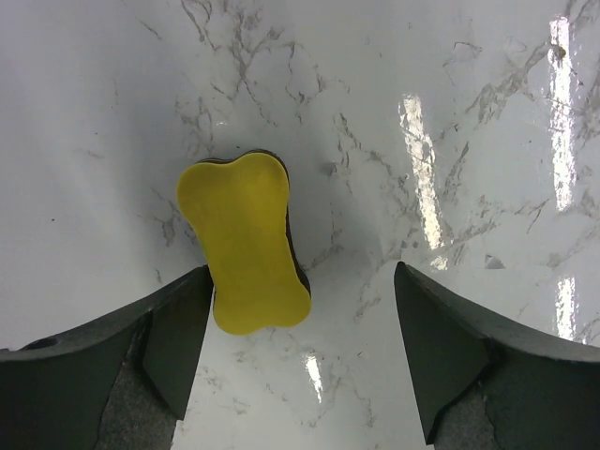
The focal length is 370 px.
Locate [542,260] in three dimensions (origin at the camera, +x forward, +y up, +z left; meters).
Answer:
(0.170, -0.016, -0.111)

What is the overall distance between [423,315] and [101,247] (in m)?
0.126

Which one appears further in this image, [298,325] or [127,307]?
[298,325]

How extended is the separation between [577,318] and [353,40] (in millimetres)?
173

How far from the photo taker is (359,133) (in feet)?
0.465

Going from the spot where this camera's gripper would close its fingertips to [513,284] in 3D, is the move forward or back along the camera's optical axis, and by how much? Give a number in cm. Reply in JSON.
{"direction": "forward", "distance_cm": 2.4}

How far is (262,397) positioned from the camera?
18.5 centimetres

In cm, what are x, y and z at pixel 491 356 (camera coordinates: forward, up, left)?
(7.0, -2.5, -3.6)

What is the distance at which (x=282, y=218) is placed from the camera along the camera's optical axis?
134mm

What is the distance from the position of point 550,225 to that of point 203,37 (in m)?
0.163

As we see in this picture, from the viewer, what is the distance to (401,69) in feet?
0.442

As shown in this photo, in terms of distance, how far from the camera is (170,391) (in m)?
0.103

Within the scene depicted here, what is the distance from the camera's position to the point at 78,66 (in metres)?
0.125

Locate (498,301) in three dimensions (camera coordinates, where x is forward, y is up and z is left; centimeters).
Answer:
(17.6, -3.6, -9.3)

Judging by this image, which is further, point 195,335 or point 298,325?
point 298,325

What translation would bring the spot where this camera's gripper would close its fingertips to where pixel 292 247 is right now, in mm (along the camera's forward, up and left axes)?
(7, 9, 4)

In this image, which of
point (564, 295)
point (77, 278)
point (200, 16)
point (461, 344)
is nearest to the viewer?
point (461, 344)

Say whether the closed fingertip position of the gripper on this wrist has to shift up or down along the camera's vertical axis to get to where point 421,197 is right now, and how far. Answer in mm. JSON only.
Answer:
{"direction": "up", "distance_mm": 31}

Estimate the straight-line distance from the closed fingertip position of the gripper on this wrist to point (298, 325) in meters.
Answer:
0.035

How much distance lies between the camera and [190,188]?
0.127m

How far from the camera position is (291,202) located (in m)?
0.149

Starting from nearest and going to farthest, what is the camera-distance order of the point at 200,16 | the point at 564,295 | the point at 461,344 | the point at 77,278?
the point at 461,344 → the point at 200,16 → the point at 77,278 → the point at 564,295

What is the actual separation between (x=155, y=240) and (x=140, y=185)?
0.023m

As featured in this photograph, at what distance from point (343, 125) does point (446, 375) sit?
9.3 centimetres

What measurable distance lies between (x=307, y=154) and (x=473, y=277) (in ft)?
0.318

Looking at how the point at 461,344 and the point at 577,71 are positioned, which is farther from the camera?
the point at 577,71

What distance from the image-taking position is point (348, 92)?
13.6 centimetres
